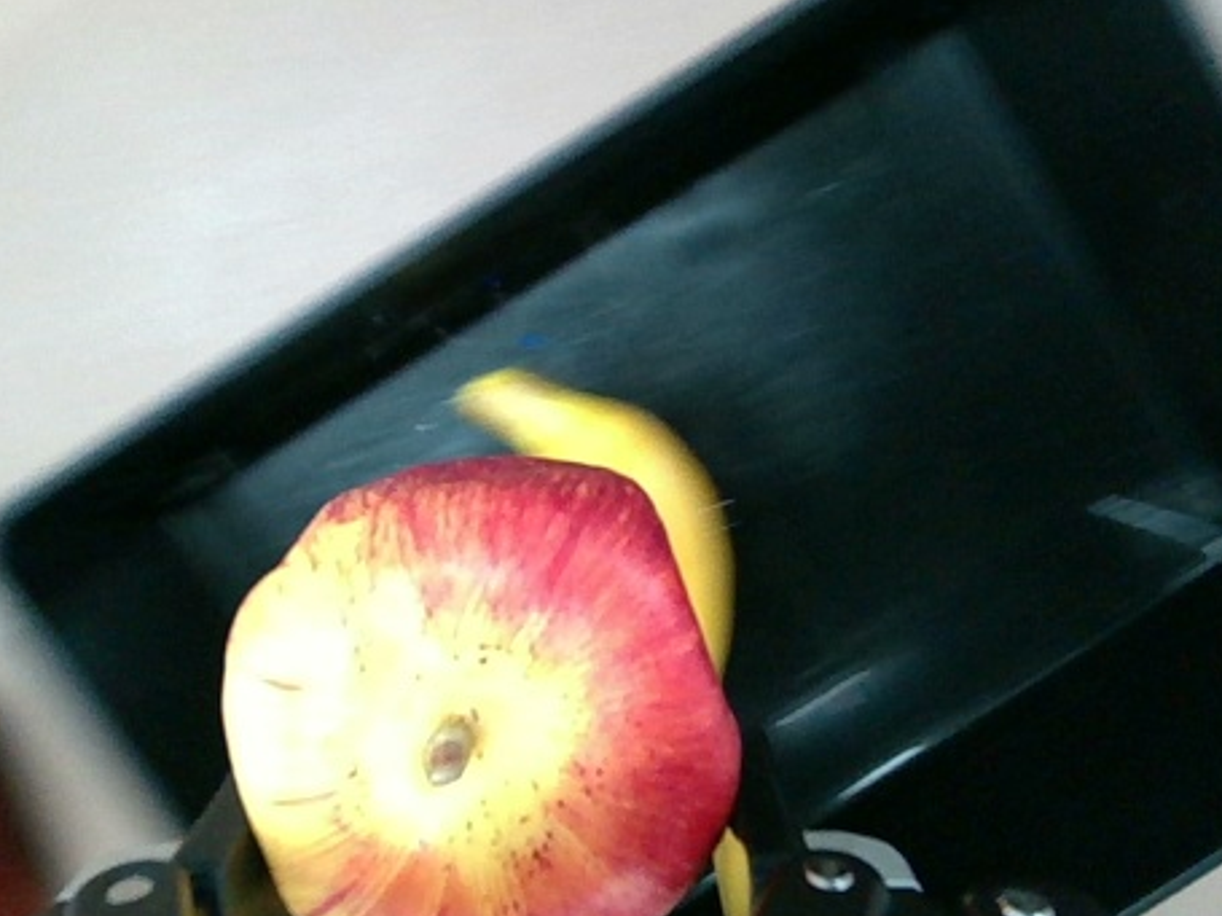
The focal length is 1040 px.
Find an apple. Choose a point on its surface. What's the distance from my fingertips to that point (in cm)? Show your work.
Where the fingertips would meet: pixel (512, 776), depth ≈ 16.4 cm
Apple: pixel (482, 726), depth ≈ 12.1 cm
Ahead = object depth − fingertip depth = 12.1 − 16.4 = -4.3 cm
Right of the fingertips ≈ -0.1 cm
Down from the fingertips ≈ -2.2 cm
Straight-line distance = √(ahead² + right² + down²) = √((-4.3)² + (-0.1)² + (-2.2)²) = 4.8 cm
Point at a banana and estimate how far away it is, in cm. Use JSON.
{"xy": [554, 423], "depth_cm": 32.5}
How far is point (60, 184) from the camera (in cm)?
33.3
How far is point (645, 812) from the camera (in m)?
0.122
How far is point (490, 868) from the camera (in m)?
0.119
